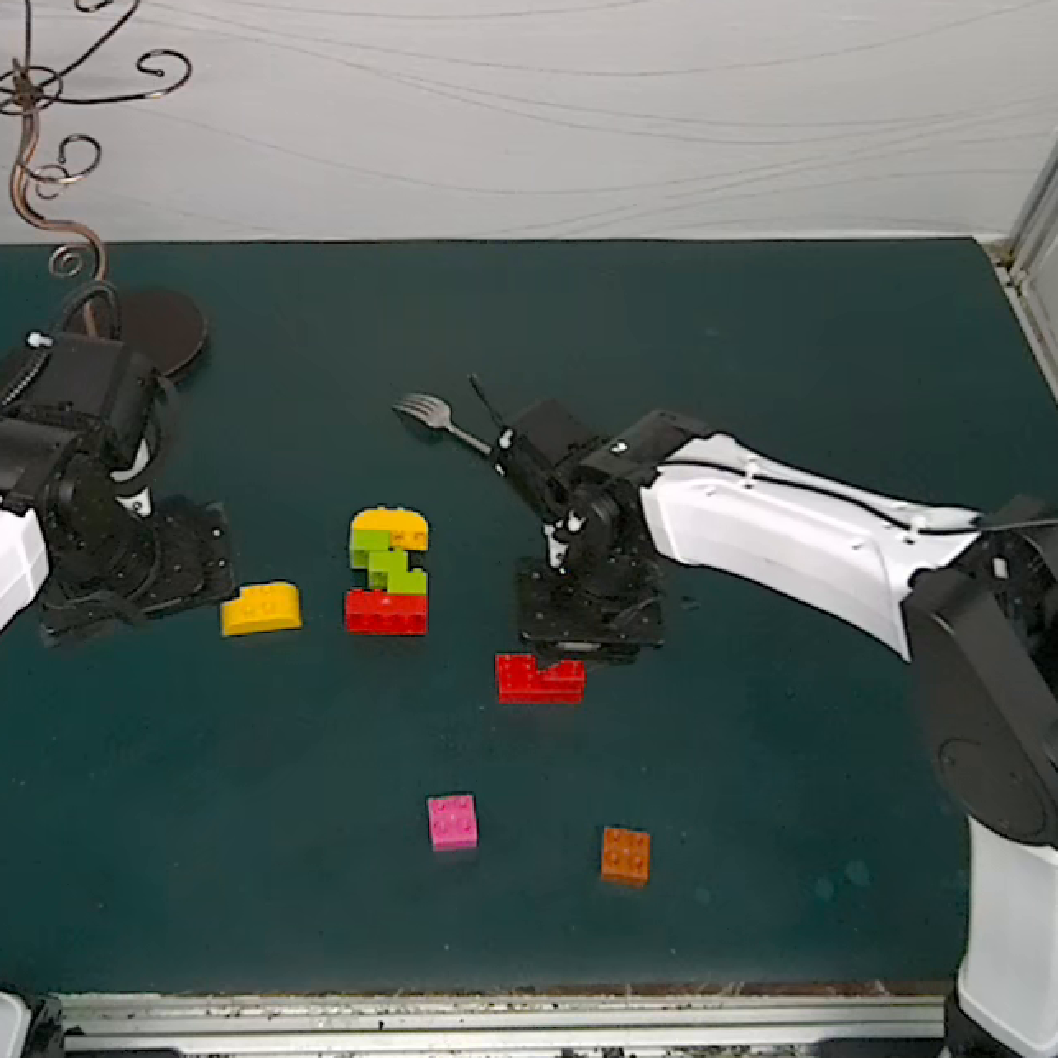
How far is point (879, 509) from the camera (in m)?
0.579
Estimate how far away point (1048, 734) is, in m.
0.513
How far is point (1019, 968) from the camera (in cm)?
61.2
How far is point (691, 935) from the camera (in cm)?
83.1
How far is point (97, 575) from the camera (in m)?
0.680
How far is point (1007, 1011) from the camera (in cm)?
63.8
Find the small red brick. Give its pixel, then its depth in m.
(372, 612), 0.959 m
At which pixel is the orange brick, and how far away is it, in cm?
(626, 851), 84.1 cm
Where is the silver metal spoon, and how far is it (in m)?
(431, 412), 1.102 m
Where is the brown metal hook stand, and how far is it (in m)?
(167, 333), 1.141 m
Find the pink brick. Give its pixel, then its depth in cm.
(454, 821), 85.7 cm
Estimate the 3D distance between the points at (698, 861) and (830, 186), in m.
0.679
